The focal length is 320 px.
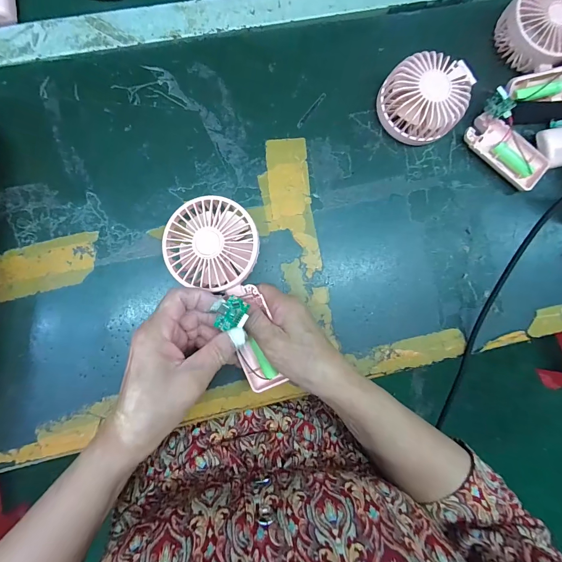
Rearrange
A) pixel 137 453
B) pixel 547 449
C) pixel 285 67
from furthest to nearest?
pixel 547 449 → pixel 285 67 → pixel 137 453

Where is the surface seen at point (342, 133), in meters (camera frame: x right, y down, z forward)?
(0.068, -0.165, 0.347)

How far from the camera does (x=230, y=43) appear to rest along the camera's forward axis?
333mm

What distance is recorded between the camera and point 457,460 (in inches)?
11.39

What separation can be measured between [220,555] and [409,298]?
272 mm

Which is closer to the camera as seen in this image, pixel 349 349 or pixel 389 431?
pixel 389 431

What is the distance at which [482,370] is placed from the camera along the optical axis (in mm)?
1464

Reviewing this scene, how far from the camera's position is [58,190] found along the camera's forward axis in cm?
31.1

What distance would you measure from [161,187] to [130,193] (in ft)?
0.104

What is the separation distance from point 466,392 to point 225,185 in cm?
164.4

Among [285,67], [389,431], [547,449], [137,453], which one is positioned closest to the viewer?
[137,453]

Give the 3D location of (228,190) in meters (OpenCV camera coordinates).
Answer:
(-0.056, -0.097, 0.330)

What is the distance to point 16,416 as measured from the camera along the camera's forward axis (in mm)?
305

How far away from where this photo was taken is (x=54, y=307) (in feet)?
1.024

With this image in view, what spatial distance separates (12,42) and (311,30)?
1.044ft

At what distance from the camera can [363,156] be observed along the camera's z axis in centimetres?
35.0

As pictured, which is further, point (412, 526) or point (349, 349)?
point (349, 349)

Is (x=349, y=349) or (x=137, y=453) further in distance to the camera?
(x=349, y=349)

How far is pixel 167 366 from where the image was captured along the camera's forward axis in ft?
0.748

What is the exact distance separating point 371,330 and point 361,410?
0.100 m

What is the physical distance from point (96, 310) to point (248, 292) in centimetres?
15.8

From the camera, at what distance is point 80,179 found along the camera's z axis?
312 millimetres

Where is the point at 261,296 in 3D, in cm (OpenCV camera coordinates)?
(-1.8, 1.3, 29.8)
